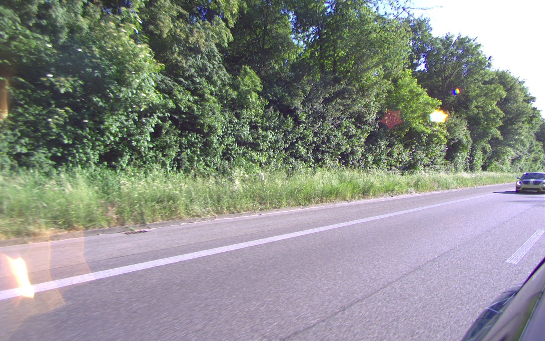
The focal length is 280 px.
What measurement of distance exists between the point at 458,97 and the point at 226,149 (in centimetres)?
3953

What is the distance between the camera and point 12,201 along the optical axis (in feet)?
19.6

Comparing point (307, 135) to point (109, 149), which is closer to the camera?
point (109, 149)

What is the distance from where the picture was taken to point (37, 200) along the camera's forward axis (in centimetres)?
641

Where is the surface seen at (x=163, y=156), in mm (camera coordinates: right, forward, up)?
(-4395, 11737, 446)

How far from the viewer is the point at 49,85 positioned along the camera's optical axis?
30.4ft

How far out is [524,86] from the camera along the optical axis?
154 feet

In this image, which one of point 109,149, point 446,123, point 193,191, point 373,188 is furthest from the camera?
point 446,123

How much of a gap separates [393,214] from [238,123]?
8.32 meters

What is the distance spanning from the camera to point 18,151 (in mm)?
8931

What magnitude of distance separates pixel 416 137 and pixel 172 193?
22.8 meters

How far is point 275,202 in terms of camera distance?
10.3 meters

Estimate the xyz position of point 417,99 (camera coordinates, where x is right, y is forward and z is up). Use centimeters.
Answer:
(1262, 2397, 555)

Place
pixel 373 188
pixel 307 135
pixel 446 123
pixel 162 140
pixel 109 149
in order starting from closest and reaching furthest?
pixel 109 149 → pixel 162 140 → pixel 373 188 → pixel 307 135 → pixel 446 123

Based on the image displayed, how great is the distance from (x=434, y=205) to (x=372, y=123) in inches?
447

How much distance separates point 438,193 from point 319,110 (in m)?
8.67

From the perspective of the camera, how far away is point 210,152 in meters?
12.9

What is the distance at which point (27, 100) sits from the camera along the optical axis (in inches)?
341

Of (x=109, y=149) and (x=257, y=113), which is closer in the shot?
(x=109, y=149)

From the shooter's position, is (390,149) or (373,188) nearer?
(373,188)

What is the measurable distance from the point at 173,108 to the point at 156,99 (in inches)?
35.3

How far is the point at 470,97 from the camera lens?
1531 inches

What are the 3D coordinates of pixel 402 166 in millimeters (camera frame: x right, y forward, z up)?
(11826, 25040, 50)
